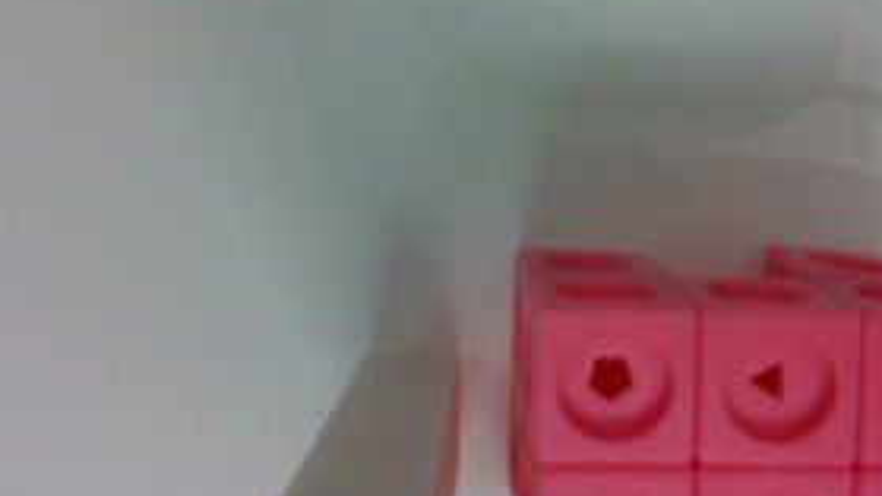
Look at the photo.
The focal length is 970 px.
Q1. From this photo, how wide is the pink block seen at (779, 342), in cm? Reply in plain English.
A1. Close to 1.9 cm.

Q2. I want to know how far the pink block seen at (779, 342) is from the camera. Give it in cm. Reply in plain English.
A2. 11.7 cm from the camera.

